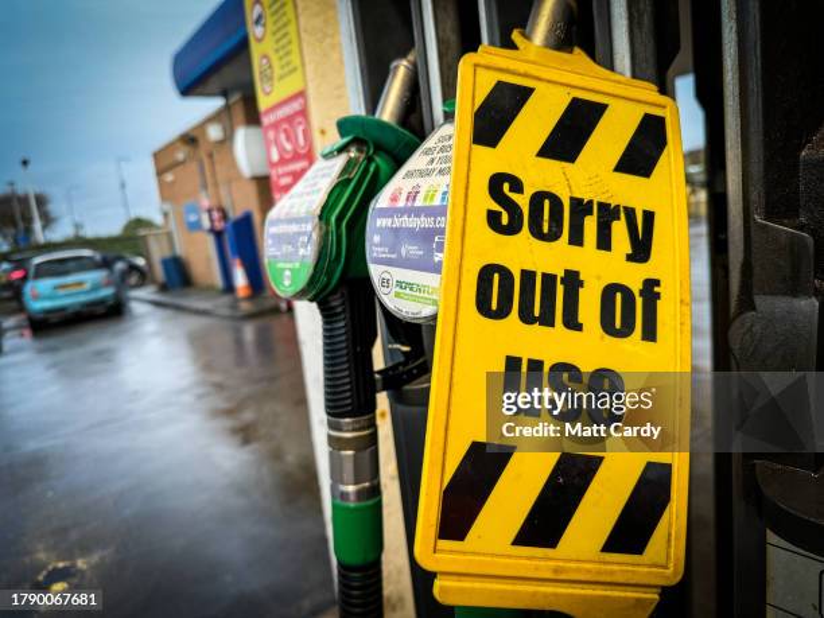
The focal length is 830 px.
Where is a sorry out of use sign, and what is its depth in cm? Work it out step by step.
Position in the image: (558, 318)
Edge pixels: (545, 580), (570, 55)
Span in the image = √((570 − 545)² + (580 − 55)²) = 526 px
True span ≈ 31.0 cm
Depth = focal length × true span / span in the image = 830 × 31.0 / 526 = 48.9 cm
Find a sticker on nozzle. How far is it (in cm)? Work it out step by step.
Position in the image: (412, 230)
Edge pixels: (397, 315), (438, 128)
Span in the image = √((438 − 397)² + (315 − 128)²) = 191 px
True span ≈ 12.5 cm
Depth = focal length × true span / span in the image = 830 × 12.5 / 191 = 54.3 cm
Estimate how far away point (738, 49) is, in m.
0.52
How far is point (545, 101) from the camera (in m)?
0.49
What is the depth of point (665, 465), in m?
0.49
